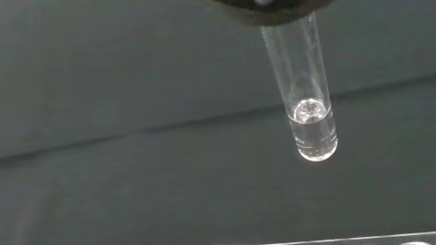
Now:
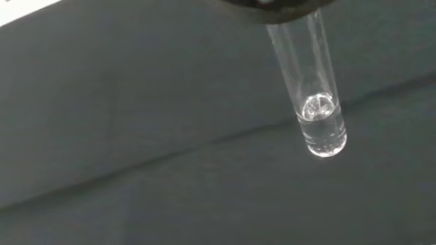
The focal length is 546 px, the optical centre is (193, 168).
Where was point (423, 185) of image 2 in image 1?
[304, 188]
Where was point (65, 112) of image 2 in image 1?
[2, 86]
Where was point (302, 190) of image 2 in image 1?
[201, 182]
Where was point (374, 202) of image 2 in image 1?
[260, 199]
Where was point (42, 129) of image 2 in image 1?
out of view
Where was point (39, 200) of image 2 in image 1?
out of view
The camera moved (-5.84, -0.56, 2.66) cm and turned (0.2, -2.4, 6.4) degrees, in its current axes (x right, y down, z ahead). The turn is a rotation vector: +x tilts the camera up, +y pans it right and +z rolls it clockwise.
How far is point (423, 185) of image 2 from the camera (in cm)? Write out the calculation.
In image 1: (304, 188)
Lens distortion: small
Without the rotation = (304, 188) rotated by (-0.2, 2.4, -6.4) degrees = (330, 176)
Disparity in x = 330 - 423 = -93 px
Pixels from centre = 330 - 193 = 137 px
Depth = (focal length * move right - pixels from centre * move ahead) / disparity = (546 * (-5.84) - 137 * 2.66) / (-93) = (-3188.64 - 364.42) / (-93) = -3553.06 / (-93) = 38.2 cm
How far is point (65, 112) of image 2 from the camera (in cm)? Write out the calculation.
In image 1: (2, 86)
Lens distortion: small
Without the rotation = (2, 86) rotated by (-0.2, 2.4, -6.4) degrees = (20, 109)
Disparity in x = 20 - 65 = -45 px
Pixels from centre = 20 - 193 = -173 px
Depth = (focal length * move right - pixels from centre * move ahead) / disparity = (546 * (-5.84) - (-173) * 2.66) / (-45) = (-3188.64 - (-460.18)) / (-45) = -2728.46 / (-45) = 60.6 cm
